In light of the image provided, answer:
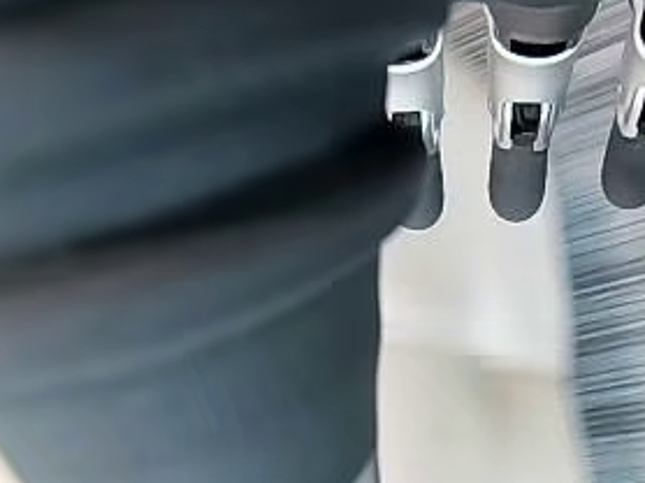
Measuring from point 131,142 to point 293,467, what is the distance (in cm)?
3.4

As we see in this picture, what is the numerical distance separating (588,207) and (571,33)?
1.656ft

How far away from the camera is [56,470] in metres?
0.067

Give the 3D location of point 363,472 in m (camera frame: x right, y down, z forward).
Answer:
(0.004, 0.025, 0.076)

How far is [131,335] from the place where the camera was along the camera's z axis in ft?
0.193

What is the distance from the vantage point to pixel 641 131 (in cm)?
14.8

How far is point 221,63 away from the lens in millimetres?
54

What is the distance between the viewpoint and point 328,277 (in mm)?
65

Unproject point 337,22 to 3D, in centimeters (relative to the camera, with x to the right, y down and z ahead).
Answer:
(0.1, -1.7, 5.8)

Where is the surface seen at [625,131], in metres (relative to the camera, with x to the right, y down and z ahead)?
(0.068, -0.025, 0.152)

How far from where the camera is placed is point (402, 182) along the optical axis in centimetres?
6.8

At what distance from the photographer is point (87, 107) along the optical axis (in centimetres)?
5.3

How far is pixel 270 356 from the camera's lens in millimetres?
64

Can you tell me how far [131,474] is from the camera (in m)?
0.066

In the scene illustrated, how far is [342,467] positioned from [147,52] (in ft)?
0.146
